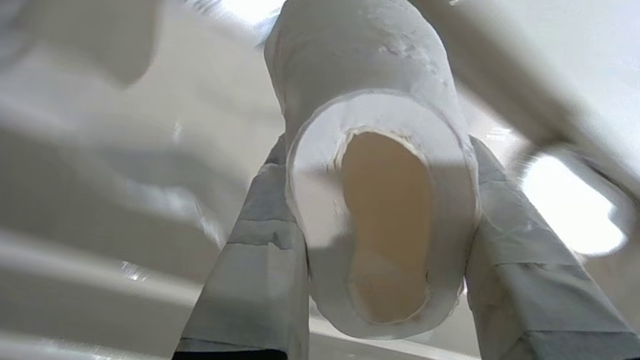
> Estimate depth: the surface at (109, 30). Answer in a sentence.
The z-distance from the camera to the surface at (109, 30) is 38.3 cm.
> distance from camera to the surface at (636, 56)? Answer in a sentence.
From the look of it, the surface at (636, 56) is 33.8 cm from the camera.
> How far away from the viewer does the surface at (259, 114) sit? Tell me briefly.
The scene depth at the surface at (259, 114) is 46.7 cm.
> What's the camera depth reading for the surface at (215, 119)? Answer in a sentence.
In this image, the depth of the surface at (215, 119) is roughly 45.4 cm.
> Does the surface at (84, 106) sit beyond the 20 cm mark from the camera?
Yes
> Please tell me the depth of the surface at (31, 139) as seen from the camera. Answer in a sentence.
The surface at (31, 139) appears at a camera distance of 40.3 cm.
